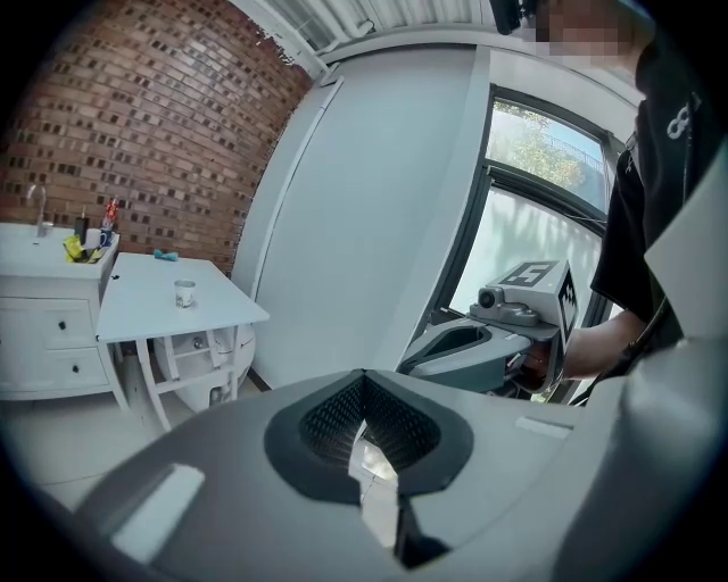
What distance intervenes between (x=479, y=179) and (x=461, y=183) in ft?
1.130

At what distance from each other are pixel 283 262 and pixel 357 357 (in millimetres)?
659

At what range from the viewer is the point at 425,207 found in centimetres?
62.2

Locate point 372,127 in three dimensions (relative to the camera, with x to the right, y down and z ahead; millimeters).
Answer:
(48, -853, 719)

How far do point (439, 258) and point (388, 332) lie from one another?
0.324m

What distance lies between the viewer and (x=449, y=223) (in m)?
0.536

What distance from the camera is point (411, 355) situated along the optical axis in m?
0.123

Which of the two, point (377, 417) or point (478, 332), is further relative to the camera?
point (478, 332)

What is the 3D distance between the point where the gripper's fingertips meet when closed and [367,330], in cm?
61.9

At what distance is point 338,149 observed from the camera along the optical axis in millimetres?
800

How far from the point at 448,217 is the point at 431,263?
173mm

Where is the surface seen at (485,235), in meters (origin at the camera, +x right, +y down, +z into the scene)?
(0.624, -0.266, 0.756)

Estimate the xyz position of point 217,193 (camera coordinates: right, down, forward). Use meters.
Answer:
(-0.988, -0.637, 0.870)

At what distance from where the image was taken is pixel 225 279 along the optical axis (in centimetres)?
80.6

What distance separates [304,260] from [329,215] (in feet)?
0.873

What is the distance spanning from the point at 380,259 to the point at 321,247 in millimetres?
315

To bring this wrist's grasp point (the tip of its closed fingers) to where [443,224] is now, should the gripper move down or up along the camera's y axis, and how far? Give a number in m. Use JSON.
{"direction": "up", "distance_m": 0.273}

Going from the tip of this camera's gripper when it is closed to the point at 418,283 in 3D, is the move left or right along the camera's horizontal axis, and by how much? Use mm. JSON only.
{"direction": "right", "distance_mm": 182}

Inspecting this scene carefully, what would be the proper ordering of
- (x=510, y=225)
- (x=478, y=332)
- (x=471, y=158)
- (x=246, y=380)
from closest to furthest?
(x=478, y=332)
(x=471, y=158)
(x=510, y=225)
(x=246, y=380)

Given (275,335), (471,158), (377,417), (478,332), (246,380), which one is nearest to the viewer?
(377,417)

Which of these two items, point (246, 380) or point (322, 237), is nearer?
point (322, 237)

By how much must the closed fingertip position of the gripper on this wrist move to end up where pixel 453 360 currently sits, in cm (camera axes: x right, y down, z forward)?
(5.1, -0.5, -0.9)

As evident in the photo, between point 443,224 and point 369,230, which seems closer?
point 443,224

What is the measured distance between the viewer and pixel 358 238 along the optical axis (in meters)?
0.740

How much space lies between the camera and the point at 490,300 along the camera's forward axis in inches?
5.77

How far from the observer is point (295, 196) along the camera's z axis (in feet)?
2.992

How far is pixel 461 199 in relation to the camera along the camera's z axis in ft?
1.695
